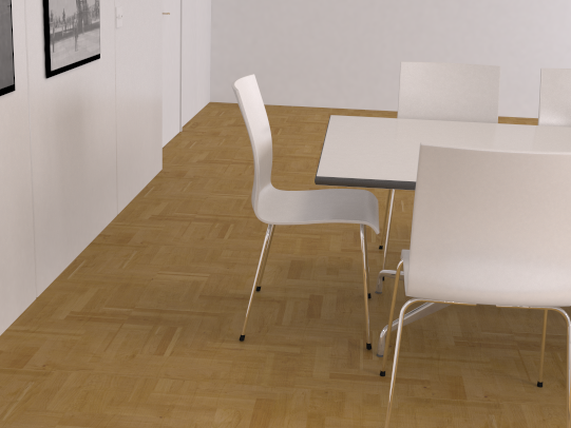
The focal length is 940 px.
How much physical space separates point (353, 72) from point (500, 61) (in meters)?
1.37

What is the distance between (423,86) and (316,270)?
3.35 ft

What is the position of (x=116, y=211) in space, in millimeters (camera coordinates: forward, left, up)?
(5066, 913, 14)

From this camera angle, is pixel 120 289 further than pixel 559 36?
No

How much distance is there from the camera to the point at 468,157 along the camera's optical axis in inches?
97.5

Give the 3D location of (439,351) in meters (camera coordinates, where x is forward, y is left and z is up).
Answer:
(3.47, -0.57, -0.51)

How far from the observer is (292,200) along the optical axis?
3.68 metres

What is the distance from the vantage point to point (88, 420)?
2869 mm

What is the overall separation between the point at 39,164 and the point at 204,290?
0.86 metres

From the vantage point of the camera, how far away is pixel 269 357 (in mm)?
3360

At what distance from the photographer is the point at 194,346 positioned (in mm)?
3436

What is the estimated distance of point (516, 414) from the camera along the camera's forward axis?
9.86ft

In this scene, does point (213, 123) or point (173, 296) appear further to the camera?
point (213, 123)

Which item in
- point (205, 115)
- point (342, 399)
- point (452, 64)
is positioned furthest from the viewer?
point (205, 115)

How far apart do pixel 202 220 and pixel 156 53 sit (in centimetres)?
135

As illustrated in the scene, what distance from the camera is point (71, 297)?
3.86 m

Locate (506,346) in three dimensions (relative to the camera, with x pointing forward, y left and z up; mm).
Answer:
(3540, -837, -502)

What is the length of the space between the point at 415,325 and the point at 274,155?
321 cm

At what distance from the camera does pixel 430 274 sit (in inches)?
105

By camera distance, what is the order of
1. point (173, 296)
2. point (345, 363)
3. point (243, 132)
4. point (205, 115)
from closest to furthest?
point (345, 363)
point (173, 296)
point (243, 132)
point (205, 115)

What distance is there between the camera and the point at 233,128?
7741 mm

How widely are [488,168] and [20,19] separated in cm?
193

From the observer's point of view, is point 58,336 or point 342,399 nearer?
point 342,399
